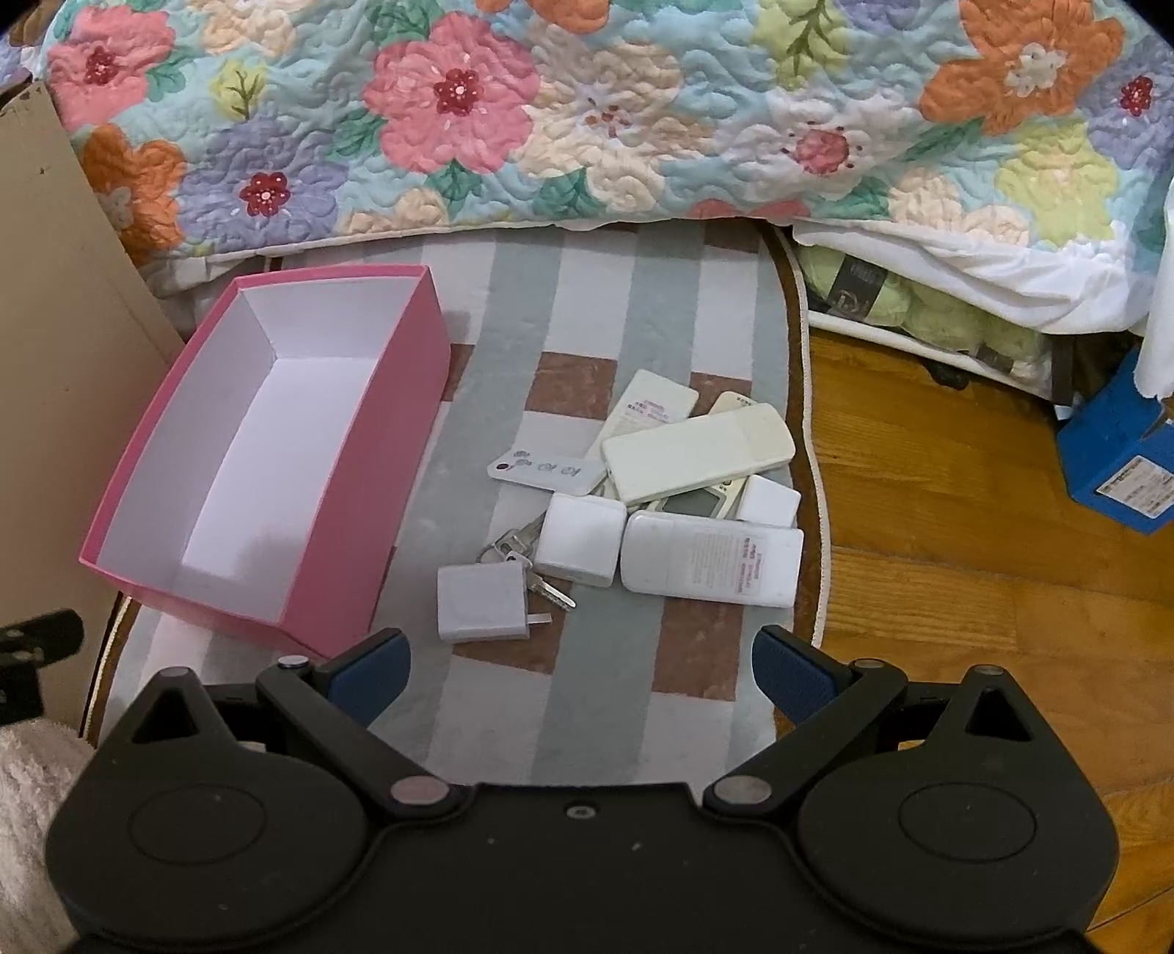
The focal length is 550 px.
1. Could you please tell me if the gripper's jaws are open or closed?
The gripper's jaws are open.
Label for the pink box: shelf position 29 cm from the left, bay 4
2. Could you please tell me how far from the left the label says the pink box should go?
29 cm
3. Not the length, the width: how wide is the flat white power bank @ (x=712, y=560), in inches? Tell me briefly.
roughly 2.1 inches
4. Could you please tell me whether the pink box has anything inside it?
The pink box is empty.
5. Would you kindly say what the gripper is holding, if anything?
The gripper isn't holding anything.
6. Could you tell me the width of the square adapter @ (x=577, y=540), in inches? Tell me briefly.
My estimate is 2.1 inches.
